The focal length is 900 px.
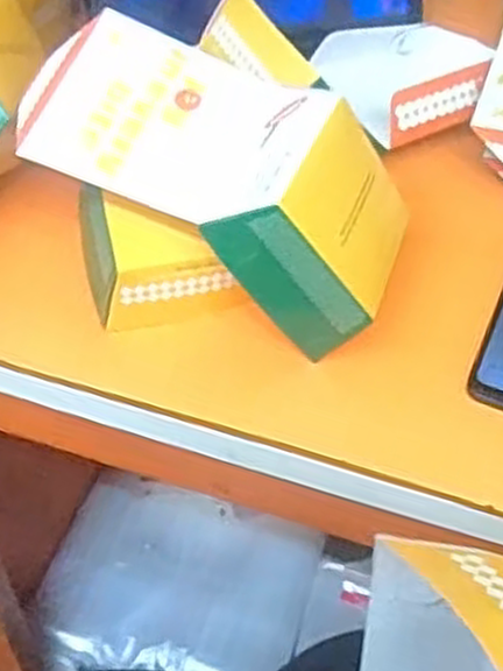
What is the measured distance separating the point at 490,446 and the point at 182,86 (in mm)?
263

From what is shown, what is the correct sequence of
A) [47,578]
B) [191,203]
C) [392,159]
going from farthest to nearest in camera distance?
[47,578], [392,159], [191,203]

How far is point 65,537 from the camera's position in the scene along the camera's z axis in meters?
1.14

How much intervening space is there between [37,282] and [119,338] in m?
0.06

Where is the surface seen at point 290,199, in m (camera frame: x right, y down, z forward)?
(0.020, -0.068, 0.451)

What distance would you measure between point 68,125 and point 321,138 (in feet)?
0.45

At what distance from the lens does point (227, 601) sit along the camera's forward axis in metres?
1.11

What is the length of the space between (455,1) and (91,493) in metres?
0.74

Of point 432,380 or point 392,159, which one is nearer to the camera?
point 432,380

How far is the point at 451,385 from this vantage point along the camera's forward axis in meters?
0.50

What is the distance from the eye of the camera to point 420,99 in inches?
23.88

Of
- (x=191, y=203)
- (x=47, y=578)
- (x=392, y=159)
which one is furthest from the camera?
(x=47, y=578)

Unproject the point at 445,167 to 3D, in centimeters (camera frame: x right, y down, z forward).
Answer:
(13.1, -11.3, 60.4)

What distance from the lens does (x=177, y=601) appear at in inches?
43.71

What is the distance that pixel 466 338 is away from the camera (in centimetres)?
51.1

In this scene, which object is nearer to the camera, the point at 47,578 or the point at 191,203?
the point at 191,203

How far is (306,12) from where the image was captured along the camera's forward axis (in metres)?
0.69

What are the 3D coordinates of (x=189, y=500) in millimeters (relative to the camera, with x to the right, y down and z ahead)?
(-82, 217, 1178)

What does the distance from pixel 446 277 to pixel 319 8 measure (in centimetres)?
27.5

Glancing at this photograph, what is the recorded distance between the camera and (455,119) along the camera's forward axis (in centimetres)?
61.2

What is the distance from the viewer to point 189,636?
3.555 feet

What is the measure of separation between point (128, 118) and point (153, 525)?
77.3 centimetres
